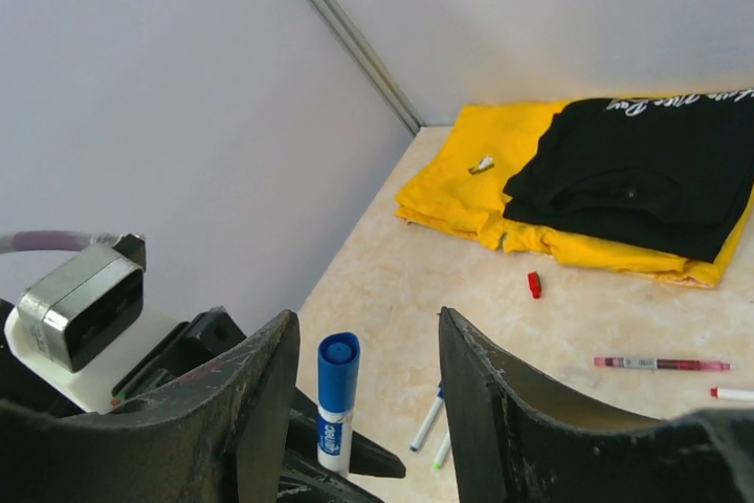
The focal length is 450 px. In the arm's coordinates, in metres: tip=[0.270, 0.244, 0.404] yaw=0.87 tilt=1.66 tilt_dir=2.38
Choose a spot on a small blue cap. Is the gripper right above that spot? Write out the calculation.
Small blue cap: pixel (339, 346)
Going straight down, the gripper lands: below the picture
Error right in the picture ~ -0.019 m
Error up in the picture ~ 0.002 m
Picture right, in the arm's axes = (cos(yaw), sin(yaw)) = (cos(0.87), sin(0.87)) = (0.645, 0.764)
Picture up, in the arm's axes = (-sin(yaw), cos(yaw)) = (-0.764, 0.645)
Move = error right * picture right + error up * picture up = -0.019 * (0.645, 0.764) + 0.002 * (-0.764, 0.645) = (-0.014, -0.013) m
Target = tip + move = (0.270, 0.244) + (-0.014, -0.013) = (0.256, 0.231) m
Distance to move = sqrt((-0.014)**2 + (-0.013)**2) = 0.019 m
Lined up (within 0.02 m)? 0.019 < 0.02, so yes
